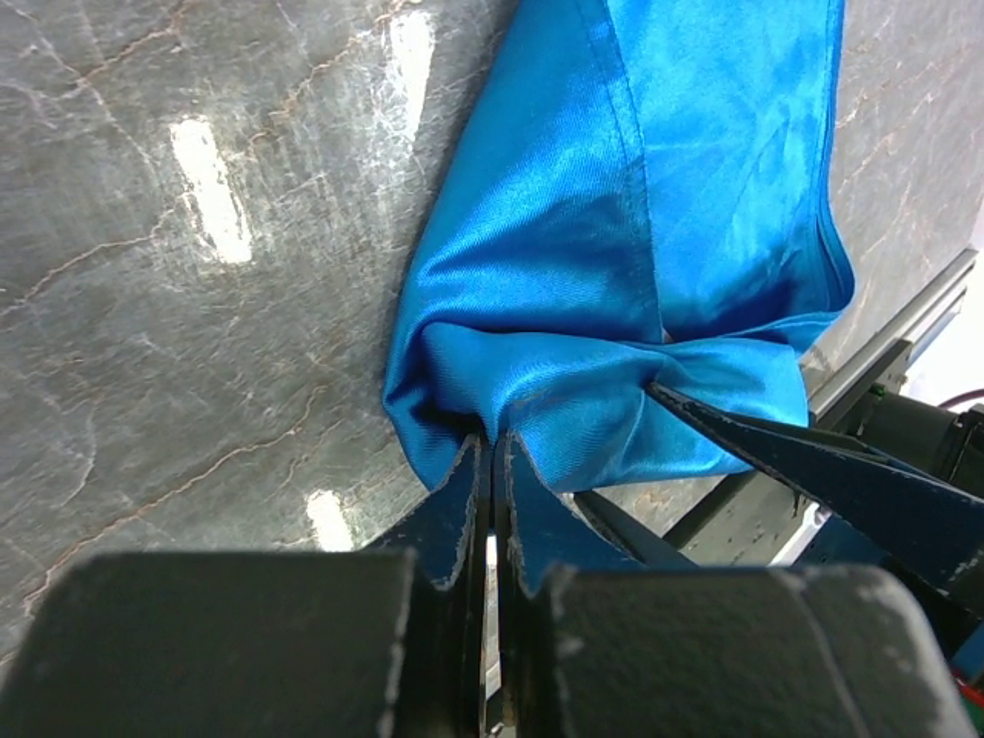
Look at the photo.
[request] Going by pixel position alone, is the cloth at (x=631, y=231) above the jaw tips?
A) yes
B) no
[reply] A
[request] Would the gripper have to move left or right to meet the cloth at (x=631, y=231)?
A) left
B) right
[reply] B
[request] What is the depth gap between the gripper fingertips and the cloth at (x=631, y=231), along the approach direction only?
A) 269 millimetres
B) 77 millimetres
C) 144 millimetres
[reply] B
